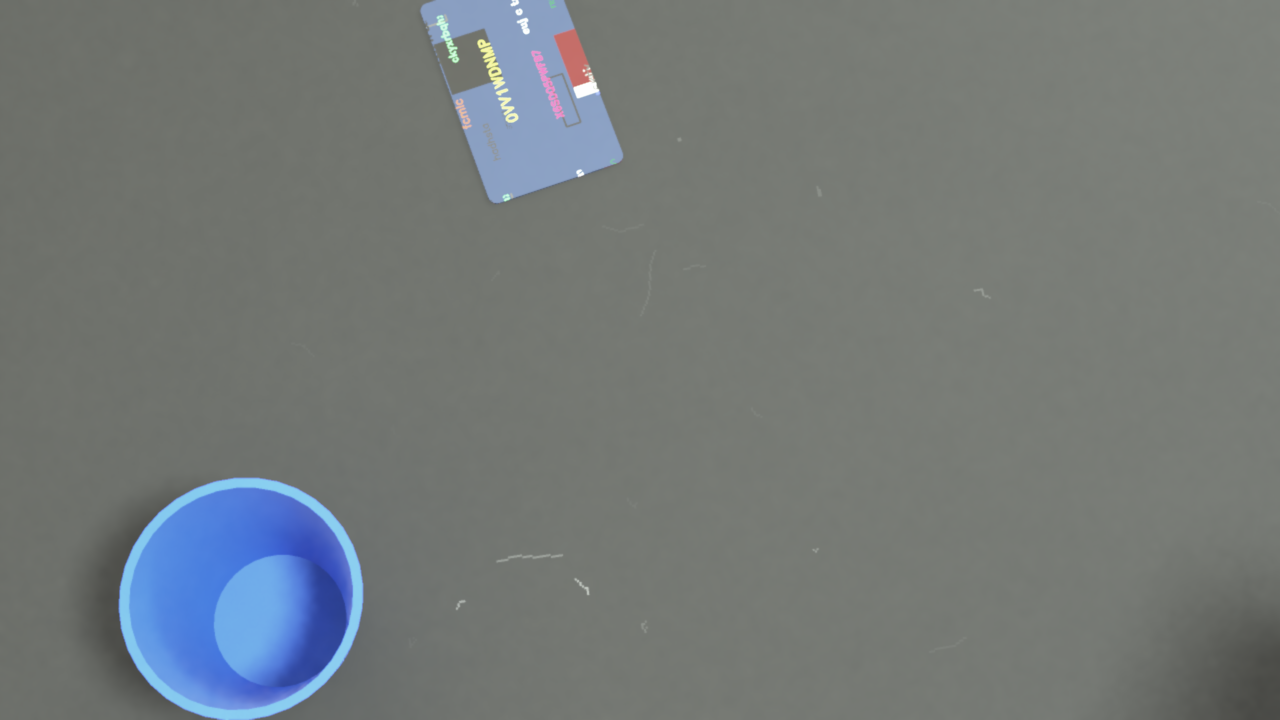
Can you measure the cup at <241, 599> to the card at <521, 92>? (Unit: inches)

8.5

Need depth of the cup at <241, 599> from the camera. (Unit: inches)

25.3

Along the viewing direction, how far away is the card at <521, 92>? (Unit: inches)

27.3

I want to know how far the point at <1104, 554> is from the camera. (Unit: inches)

26.1

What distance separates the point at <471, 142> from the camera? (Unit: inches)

27.1

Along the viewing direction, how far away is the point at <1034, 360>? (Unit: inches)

26.7

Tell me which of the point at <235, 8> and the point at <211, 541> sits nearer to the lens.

point at <211, 541>

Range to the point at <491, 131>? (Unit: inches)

27.1

